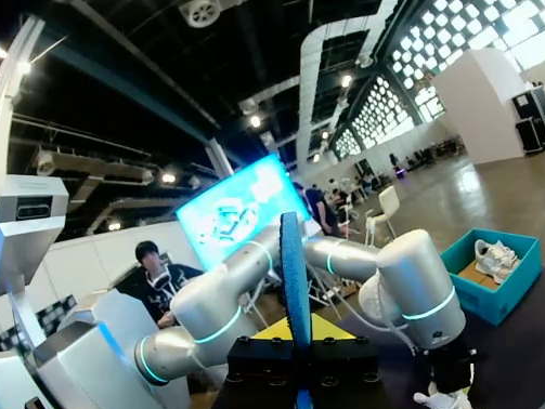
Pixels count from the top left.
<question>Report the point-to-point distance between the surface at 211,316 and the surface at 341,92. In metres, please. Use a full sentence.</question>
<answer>Between the surface at 211,316 and the surface at 341,92, the distance is 8.27 m.</answer>
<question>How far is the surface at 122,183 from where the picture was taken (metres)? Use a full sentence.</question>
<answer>Seen from the camera, the surface at 122,183 lies at a depth of 5.37 m.</answer>
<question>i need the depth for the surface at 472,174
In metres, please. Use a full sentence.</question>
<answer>The surface at 472,174 lies at roughly 3.76 m from the camera.</answer>
